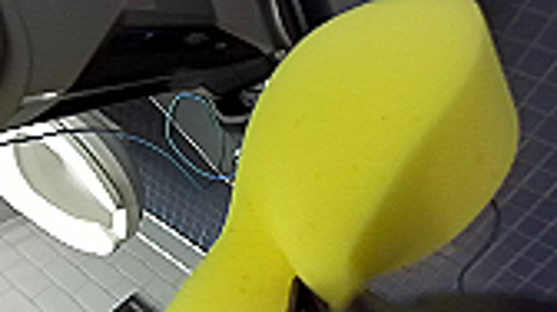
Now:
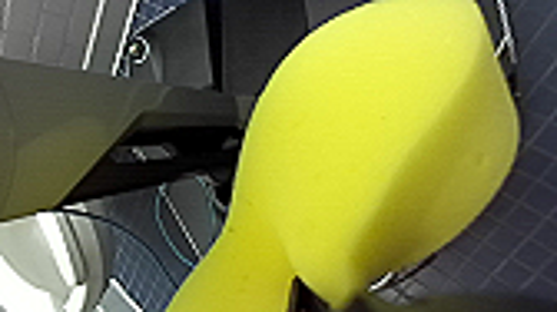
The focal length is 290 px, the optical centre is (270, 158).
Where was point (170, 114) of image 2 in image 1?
[147, 6]
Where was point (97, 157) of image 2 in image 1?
[92, 43]
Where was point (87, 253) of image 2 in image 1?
[116, 181]
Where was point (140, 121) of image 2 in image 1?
[121, 12]
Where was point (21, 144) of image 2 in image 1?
[26, 25]
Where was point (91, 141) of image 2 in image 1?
[82, 27]
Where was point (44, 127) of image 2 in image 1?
[39, 12]
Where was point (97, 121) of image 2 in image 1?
[82, 9]
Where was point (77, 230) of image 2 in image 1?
[102, 162]
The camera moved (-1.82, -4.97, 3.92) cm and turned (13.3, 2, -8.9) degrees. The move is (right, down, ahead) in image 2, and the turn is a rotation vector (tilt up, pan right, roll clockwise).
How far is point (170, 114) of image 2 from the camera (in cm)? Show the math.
Same point in image 1: (147, 6)
Lens distortion: small
Without the rotation = (147, 6) rotated by (-13.3, -2, 8.9) degrees = (165, 66)
Parallax in y = 66 - 114 = -48 px
Pixels from centre = 66 - 158 = -92 px
Depth = (focal length * move down - pixels from centre * move ahead) / parallax = (290 * (-4.97) - (-92) * 3.92) / (-48) = (-1441.3 - (-360.64)) / (-48) = -1080.66 / (-48) = 22.5 cm
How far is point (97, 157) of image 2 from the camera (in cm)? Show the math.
Same point in image 1: (92, 43)
Lens distortion: small
Without the rotation = (92, 43) rotated by (-13.3, -2, 8.9) degrees = (105, 89)
Parallax in y = 89 - 157 = -68 px
Pixels from centre = 89 - 158 = -69 px
Depth = (focal length * move down - pixels from centre * move ahead) / parallax = (290 * (-4.97) - (-69) * 3.92) / (-68) = (-1441.3 - (-270.48)) / (-68) = -1170.82 / (-68) = 17.2 cm
